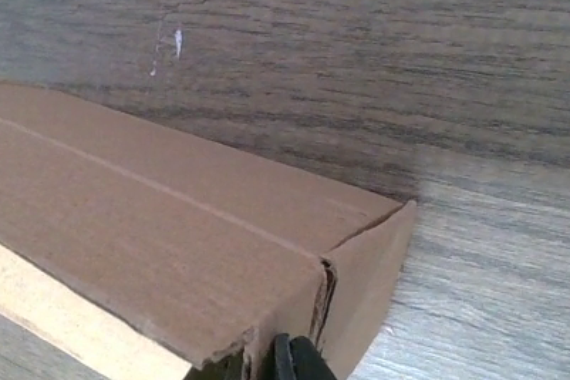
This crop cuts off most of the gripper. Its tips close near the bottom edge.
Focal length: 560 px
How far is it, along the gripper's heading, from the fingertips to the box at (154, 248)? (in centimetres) 1.1 cm.
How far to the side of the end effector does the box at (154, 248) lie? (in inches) Left by 0.7 in.
